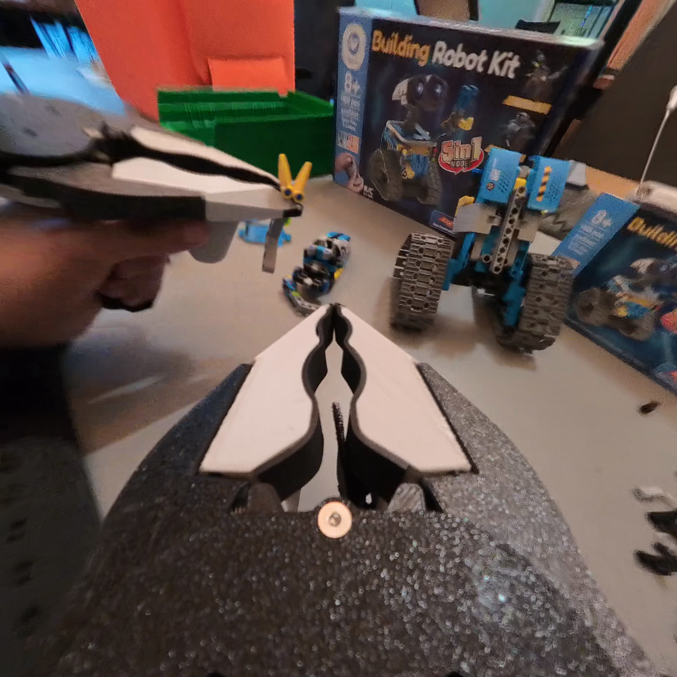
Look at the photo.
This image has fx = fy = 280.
Relative to the camera, the grey beam @ (271, 244) sits at a depth of 21 centimeters.
Seen from the camera, the green bin @ (248, 124) lies at a depth of 42 centimeters.
The segment joining the grey beam @ (271, 244) and the green bin @ (248, 124) has a length of 34 centimeters.
Checking the surface at (631, 399) against the kit box @ (450, 110), the one with less depth is the surface at (631, 399).
